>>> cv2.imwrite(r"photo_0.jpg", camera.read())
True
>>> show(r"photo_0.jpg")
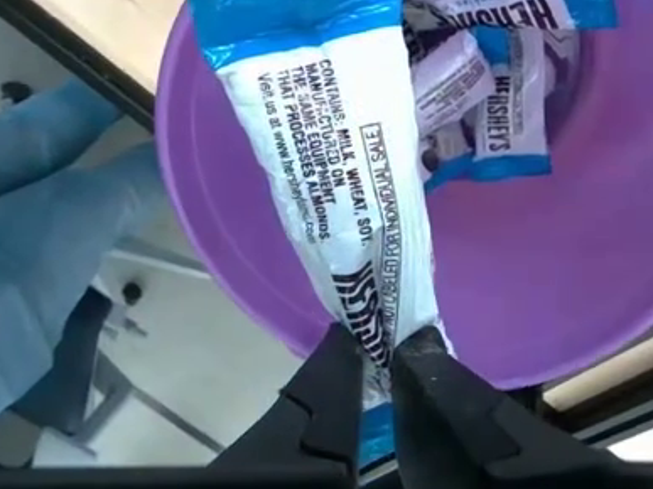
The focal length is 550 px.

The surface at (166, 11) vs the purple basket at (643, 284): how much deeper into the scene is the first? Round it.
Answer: about 11cm
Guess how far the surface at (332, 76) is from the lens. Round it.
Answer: about 8cm
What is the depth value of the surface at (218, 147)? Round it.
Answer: about 17cm
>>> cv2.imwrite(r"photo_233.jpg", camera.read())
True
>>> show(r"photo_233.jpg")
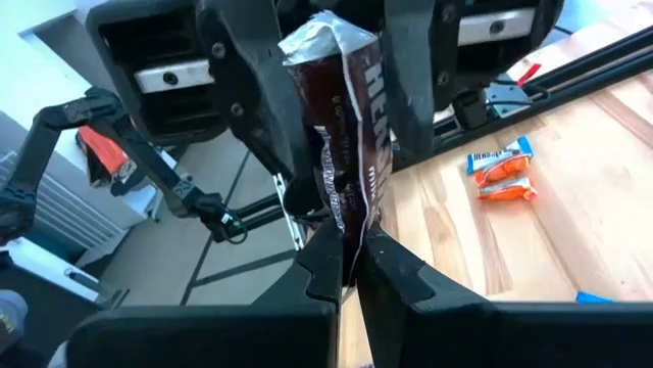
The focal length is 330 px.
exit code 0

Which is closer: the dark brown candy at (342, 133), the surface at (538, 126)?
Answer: the dark brown candy at (342, 133)
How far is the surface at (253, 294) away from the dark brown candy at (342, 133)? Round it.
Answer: about 202cm
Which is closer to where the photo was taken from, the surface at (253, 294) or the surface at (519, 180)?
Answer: the surface at (519, 180)
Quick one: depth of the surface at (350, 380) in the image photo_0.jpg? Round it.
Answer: about 8cm
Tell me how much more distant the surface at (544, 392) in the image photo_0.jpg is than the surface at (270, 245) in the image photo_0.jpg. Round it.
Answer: about 12cm
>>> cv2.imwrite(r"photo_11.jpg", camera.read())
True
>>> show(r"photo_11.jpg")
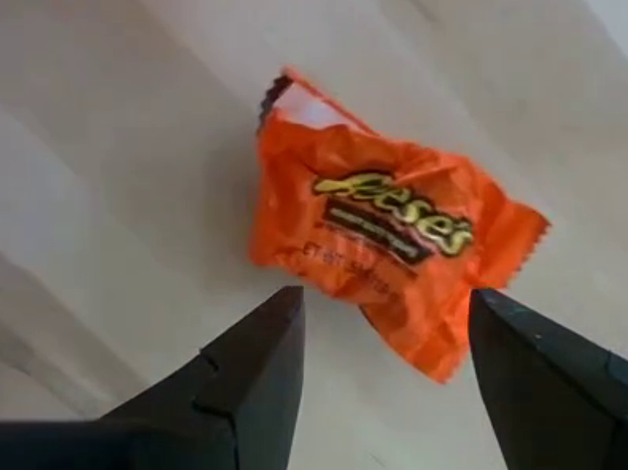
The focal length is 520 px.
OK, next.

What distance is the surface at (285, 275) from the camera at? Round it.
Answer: about 15cm
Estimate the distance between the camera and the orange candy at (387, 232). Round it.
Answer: about 13cm
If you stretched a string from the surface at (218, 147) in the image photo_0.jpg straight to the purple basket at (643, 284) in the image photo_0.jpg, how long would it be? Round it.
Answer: about 13cm
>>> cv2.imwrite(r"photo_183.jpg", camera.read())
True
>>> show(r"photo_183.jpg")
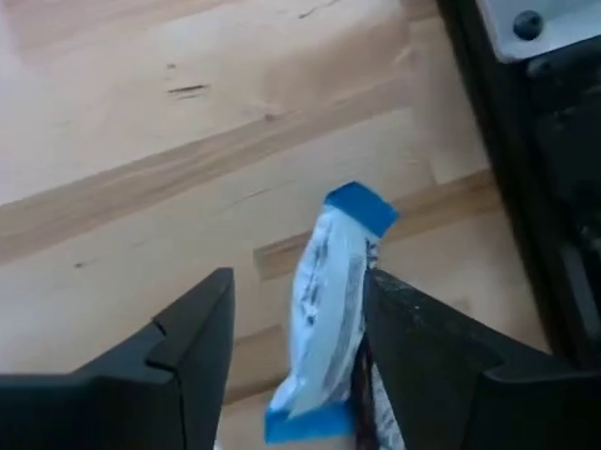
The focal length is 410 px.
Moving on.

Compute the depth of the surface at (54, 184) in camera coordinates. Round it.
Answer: about 14cm
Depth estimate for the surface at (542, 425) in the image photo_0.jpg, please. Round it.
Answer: about 6cm
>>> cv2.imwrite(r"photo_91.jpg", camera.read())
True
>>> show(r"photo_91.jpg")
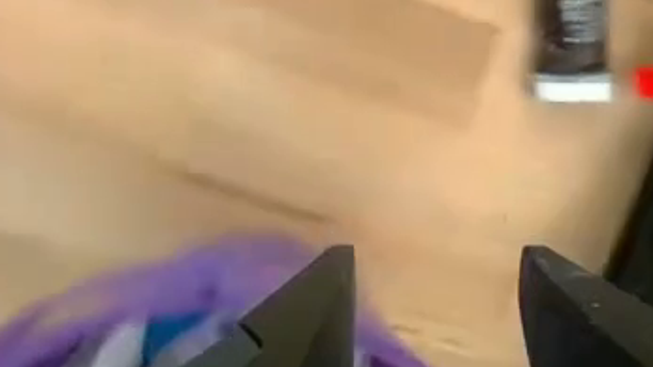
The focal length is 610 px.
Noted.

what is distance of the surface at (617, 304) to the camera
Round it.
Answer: about 8cm
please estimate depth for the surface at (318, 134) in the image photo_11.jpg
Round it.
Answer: about 12cm
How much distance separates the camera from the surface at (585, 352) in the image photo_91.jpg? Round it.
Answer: about 7cm
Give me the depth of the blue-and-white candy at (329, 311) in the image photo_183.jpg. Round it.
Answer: about 13cm
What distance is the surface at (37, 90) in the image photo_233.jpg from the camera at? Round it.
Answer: about 315cm
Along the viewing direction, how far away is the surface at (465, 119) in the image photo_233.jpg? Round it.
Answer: about 56cm
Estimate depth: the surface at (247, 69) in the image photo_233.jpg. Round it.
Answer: about 13cm
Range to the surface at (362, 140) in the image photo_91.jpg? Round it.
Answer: about 24cm
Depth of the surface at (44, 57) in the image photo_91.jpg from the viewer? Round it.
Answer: about 23cm
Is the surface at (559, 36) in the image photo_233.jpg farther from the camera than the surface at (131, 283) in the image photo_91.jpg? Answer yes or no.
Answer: yes
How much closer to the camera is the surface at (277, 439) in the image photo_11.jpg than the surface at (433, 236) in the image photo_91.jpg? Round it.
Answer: 17cm
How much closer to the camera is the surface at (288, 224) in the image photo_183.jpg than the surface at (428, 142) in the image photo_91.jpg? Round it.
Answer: 10cm
